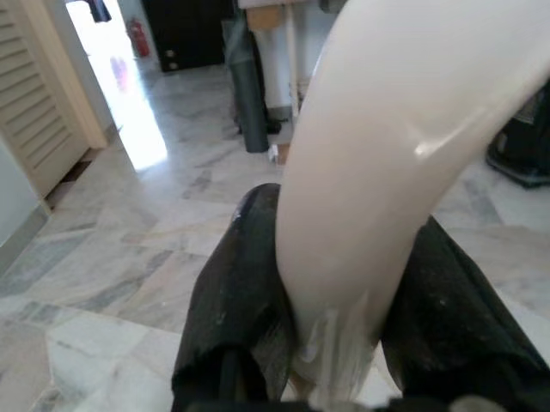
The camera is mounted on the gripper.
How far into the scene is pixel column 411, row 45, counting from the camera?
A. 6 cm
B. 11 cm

A. 6 cm

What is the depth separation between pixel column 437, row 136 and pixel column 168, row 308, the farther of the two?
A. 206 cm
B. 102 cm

B. 102 cm

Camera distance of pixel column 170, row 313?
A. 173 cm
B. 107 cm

B. 107 cm

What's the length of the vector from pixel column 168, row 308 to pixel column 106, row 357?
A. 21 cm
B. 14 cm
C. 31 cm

A. 21 cm

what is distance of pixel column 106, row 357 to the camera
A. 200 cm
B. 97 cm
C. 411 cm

B. 97 cm

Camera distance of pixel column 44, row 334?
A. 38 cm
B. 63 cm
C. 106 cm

C. 106 cm

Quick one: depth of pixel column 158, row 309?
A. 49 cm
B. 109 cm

B. 109 cm

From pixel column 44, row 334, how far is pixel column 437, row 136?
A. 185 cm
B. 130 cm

B. 130 cm

